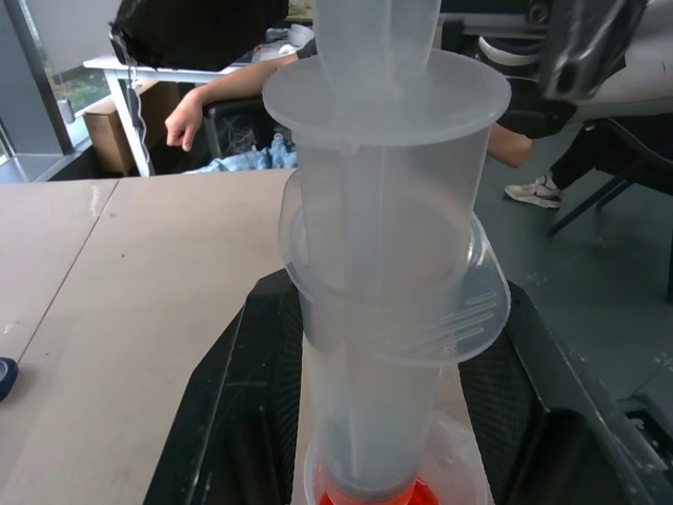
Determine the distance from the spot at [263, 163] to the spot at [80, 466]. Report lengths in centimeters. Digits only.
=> 80.3
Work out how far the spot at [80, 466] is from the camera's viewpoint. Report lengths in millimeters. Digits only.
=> 238
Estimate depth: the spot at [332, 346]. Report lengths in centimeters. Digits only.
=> 8.0
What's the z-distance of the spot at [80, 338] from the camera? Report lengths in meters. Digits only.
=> 0.319
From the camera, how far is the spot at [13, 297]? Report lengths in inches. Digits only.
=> 14.4
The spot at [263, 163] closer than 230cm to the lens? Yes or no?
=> Yes
